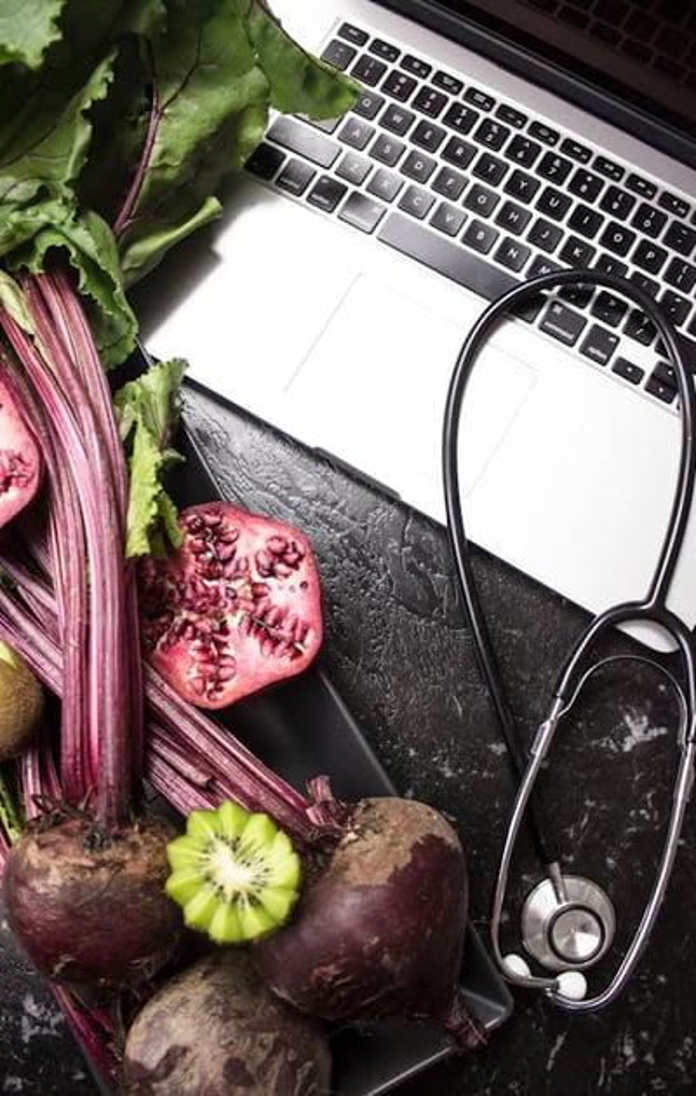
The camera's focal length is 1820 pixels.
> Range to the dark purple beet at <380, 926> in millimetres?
763 millimetres
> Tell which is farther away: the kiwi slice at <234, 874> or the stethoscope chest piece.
The stethoscope chest piece
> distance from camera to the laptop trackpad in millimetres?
917 millimetres
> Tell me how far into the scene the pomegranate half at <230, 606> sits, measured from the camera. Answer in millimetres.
848 millimetres
